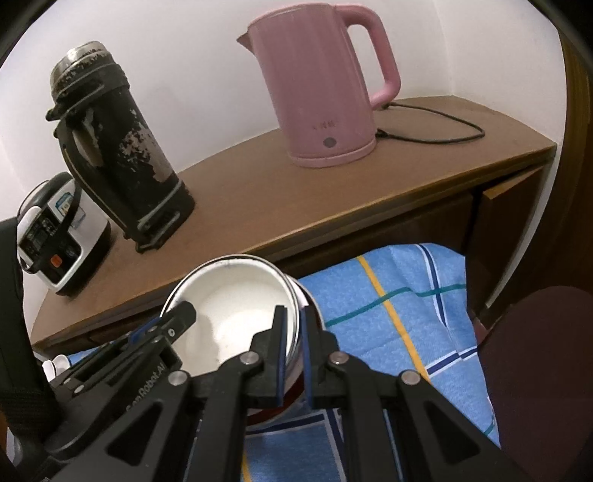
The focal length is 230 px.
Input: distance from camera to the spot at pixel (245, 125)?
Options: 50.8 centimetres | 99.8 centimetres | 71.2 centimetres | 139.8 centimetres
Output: 50.8 centimetres
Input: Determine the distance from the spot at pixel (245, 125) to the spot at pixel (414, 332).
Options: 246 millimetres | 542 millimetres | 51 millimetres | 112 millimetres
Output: 542 millimetres
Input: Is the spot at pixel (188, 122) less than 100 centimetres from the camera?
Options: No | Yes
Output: Yes
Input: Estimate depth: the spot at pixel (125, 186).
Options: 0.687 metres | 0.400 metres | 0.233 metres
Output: 0.233 metres
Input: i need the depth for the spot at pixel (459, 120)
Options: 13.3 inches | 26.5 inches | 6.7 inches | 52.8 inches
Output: 13.3 inches
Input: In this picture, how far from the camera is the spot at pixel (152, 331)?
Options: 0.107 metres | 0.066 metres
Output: 0.107 metres
